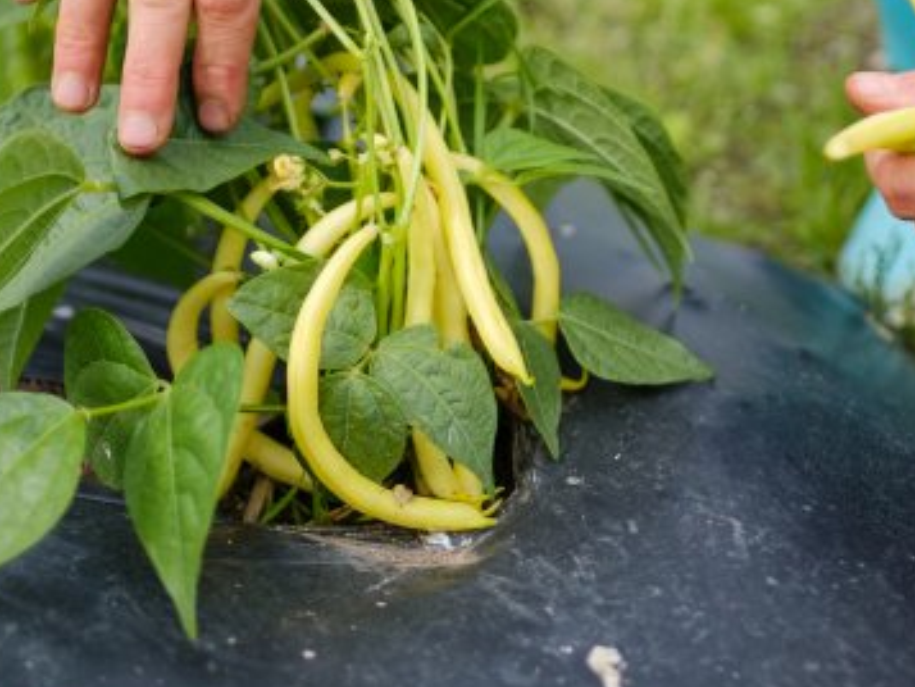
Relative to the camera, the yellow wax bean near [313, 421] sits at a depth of 0.71 m.
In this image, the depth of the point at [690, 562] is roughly 0.72 m.
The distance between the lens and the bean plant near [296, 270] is 0.72 m.
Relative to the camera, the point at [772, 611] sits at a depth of 0.70 m.
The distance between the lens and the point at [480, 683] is 0.66 m.
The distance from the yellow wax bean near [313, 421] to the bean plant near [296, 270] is 0.05 m.
